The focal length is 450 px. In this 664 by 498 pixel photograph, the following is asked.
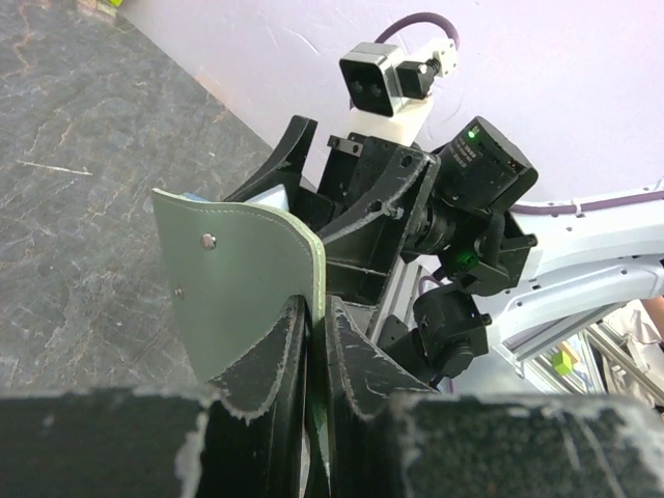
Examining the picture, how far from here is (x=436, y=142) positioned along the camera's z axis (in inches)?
29.08

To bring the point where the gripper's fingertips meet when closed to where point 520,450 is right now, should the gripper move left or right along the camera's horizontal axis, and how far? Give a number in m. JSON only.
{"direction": "right", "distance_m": 0.019}

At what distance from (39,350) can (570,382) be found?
96.1cm

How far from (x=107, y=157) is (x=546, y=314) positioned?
51.9cm

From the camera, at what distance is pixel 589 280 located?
472 millimetres

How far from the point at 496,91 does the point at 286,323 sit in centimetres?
67.5

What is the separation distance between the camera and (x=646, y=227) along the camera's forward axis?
0.408 m

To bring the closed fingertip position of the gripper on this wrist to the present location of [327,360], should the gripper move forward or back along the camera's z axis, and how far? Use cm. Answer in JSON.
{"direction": "back", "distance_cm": 5.7}

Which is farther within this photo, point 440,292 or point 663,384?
point 663,384

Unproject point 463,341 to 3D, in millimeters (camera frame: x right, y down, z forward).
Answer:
(140, 99, 482)

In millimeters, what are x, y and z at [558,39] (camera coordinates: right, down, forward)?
(316, -292, 630)

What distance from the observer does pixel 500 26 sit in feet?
2.112

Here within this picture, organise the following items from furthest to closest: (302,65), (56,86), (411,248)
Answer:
(302,65) > (56,86) > (411,248)

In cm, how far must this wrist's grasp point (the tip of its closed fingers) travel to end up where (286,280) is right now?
1.3

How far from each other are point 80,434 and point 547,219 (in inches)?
17.19

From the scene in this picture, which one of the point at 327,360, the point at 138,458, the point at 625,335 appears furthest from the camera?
the point at 625,335

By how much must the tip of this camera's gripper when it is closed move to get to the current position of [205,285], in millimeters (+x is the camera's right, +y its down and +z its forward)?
(-48, -3, 39)

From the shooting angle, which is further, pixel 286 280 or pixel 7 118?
pixel 7 118

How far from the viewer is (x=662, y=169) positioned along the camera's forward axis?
0.668m

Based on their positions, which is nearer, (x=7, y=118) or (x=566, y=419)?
(x=566, y=419)

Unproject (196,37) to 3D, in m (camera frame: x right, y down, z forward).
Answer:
(-0.237, -0.369, 0.776)

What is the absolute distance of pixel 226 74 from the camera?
788mm

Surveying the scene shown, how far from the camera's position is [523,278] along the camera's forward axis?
0.419 metres

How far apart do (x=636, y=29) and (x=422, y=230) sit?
1.652ft

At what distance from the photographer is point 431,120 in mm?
727

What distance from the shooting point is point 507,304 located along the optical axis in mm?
478

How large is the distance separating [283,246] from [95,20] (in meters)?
0.729
